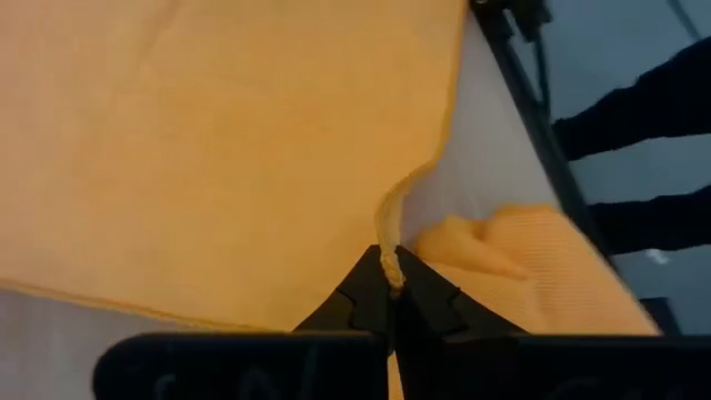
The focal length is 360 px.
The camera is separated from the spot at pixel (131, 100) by 0.203 meters.
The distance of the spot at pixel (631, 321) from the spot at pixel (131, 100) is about 0.277 meters.
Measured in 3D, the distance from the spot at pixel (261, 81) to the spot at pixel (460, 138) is 0.132 meters.
